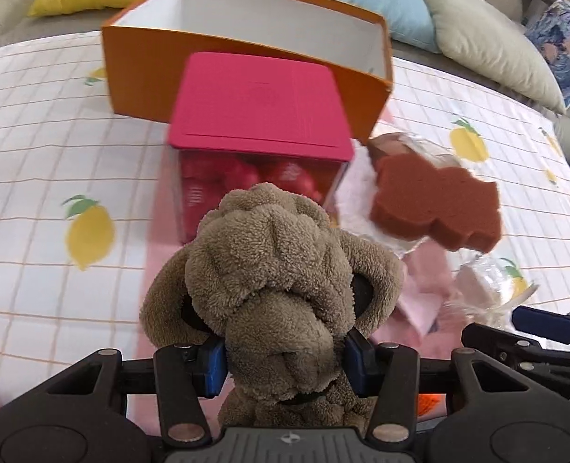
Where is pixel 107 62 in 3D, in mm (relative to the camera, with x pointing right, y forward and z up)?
(-182, 296, 177)

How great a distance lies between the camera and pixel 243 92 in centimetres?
22.5

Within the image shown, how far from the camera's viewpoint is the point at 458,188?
0.896 feet

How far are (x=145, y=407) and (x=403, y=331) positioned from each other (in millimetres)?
203

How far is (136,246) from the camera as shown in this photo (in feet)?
0.895

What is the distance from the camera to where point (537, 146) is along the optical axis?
1.757 feet

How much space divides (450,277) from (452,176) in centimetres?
10.4

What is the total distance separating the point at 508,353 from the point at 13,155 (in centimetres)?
47.1

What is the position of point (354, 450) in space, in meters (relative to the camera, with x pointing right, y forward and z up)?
(0.013, 0.054, -0.040)

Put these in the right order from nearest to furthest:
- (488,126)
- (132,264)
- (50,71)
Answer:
(132,264), (50,71), (488,126)

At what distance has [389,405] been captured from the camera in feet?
0.221

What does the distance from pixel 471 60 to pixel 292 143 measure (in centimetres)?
61.7

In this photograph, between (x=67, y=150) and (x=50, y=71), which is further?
(x=50, y=71)

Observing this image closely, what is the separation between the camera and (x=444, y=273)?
1.047ft

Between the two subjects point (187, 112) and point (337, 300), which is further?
point (187, 112)

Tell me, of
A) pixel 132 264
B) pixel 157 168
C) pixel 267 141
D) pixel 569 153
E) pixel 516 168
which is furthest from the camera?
pixel 569 153

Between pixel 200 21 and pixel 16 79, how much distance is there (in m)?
0.294

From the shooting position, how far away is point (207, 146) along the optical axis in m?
0.193

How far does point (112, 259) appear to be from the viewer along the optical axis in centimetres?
26.1

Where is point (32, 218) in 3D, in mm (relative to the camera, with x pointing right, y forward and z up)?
(-237, 264, 15)

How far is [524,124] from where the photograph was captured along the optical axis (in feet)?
1.866

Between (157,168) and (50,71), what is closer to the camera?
(157,168)

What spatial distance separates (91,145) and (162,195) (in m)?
0.112
